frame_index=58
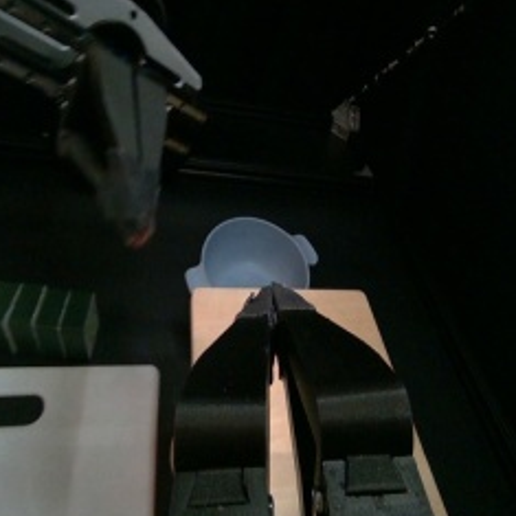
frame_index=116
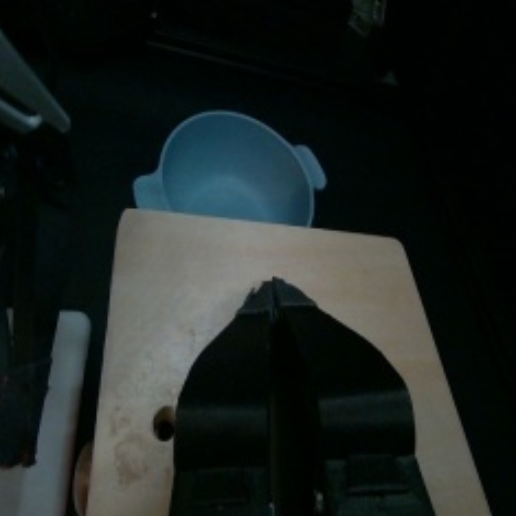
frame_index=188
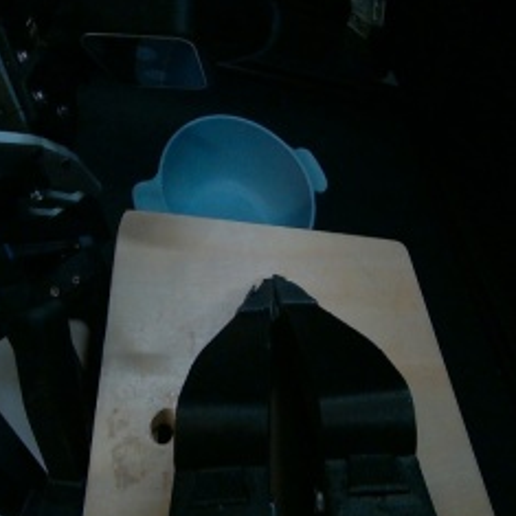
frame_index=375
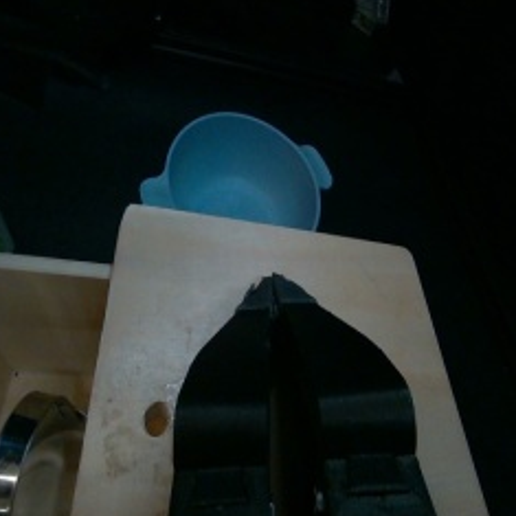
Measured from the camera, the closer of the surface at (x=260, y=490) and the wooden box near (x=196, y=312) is the surface at (x=260, y=490).
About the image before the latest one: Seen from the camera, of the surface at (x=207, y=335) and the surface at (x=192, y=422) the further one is the surface at (x=207, y=335).
